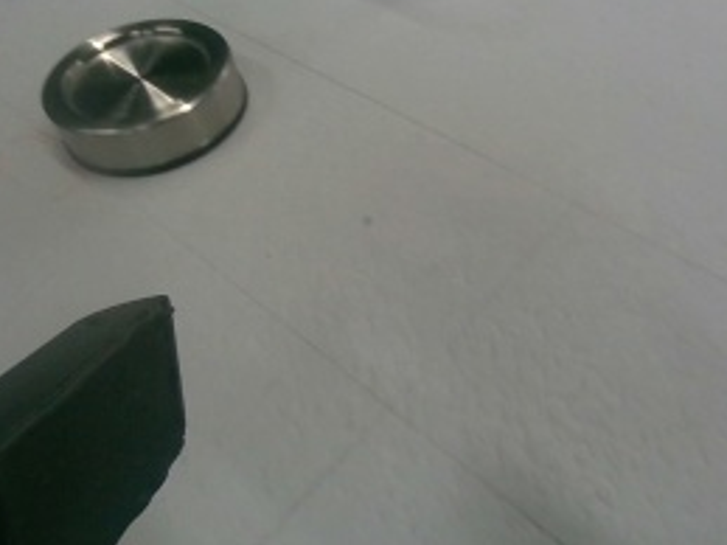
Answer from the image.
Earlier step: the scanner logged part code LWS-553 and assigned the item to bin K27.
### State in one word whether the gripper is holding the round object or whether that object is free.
Free

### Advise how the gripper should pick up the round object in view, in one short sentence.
Close the fingers gently around its outer side wall, keeping it level as you lift.

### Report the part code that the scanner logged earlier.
LWS-553

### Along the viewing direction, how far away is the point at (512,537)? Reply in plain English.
The distance from the camera to the point at (512,537) comes out to 14.3 cm.

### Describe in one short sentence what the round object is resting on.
The shiny metal disc is resting on a pale surface with faint lines across it.

